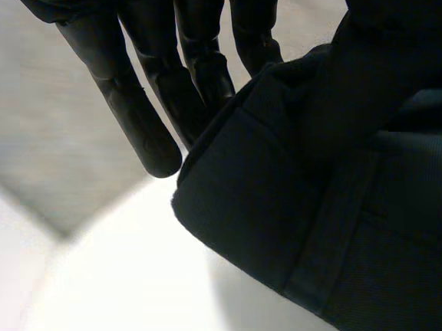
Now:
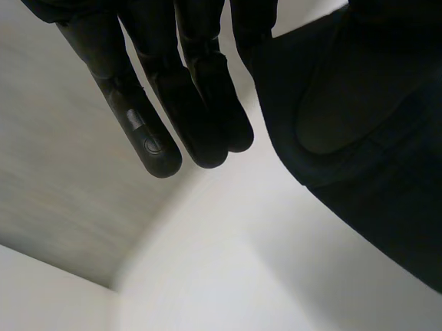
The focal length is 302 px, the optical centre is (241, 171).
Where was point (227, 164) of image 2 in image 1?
hidden
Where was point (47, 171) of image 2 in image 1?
[20, 72]
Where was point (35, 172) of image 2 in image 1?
[3, 69]
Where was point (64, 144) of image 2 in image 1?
[49, 46]
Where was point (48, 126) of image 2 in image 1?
[36, 18]
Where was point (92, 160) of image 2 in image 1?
[78, 78]
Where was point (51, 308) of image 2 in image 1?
out of view
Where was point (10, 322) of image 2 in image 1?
out of view
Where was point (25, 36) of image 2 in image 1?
out of view
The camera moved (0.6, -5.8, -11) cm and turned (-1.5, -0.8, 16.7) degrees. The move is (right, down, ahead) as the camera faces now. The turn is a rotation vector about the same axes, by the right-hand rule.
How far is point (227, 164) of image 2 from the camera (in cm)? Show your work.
In image 1: hidden, so can't triangulate
Estimated depth ≈ 58.9 cm
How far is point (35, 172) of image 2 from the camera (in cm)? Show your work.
In image 1: (3, 69)
Lens distortion: small
With the camera's turn undone = (3, 69) rotated by (1.5, 0.8, -16.7) degrees = (-12, 133)
Disparity in x = -12 − 35 = -47 px
Pixels from centre = -12 − 241 = -253 px
Depth = (focal length × move right − pixels from centre × move ahead) ÷ disparity = (302 × 0.6 − (-253) × (-11)) ÷ (-47) = (181.2 − 2783) ÷ (-47) = -2601.8 ÷ (-47) = 55.4 cm
